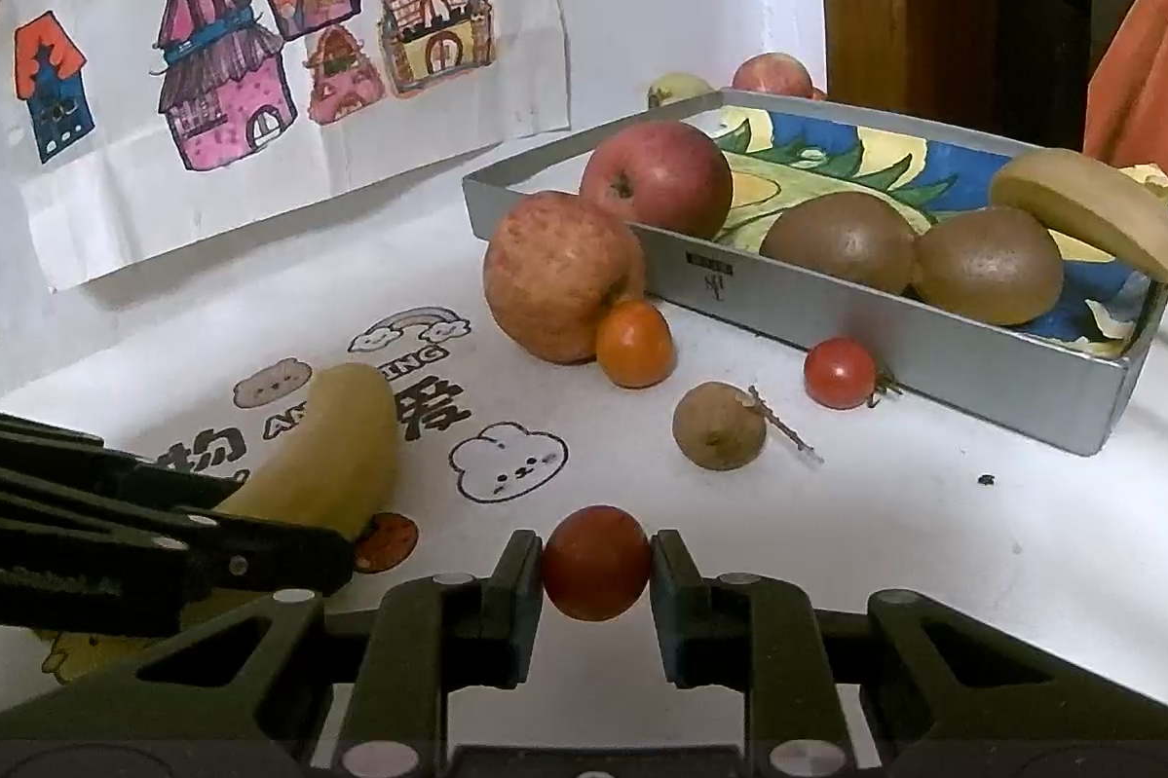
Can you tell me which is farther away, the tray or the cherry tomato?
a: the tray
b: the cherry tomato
a
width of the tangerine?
1 in
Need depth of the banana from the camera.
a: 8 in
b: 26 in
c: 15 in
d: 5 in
a
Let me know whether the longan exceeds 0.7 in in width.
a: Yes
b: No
a
